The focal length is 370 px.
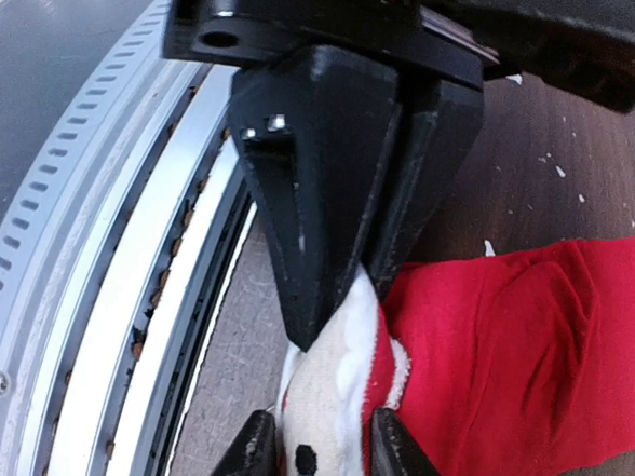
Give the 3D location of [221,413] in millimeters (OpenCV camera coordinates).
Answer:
(-33, 60, 113)

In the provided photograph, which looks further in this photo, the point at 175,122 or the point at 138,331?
the point at 175,122

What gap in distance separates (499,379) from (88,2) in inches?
15.58

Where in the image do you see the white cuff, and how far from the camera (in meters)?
[328, 394], 0.082 meters

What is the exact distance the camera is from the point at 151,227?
0.143 m

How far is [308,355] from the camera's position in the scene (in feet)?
0.304

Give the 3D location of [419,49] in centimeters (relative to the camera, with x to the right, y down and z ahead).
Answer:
(2.2, -4.1, 7.1)

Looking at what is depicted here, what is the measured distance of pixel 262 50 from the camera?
0.220 feet

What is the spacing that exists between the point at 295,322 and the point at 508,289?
72 millimetres

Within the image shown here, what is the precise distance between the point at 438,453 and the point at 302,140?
9.4 cm

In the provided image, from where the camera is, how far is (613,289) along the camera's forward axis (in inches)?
4.17

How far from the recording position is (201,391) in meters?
0.117

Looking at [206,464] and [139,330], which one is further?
[139,330]

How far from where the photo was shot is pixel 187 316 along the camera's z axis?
129 mm

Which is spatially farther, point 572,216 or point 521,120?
point 521,120

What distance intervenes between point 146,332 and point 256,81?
103 millimetres

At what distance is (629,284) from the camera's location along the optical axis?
10.5cm

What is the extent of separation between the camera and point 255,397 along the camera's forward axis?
115mm
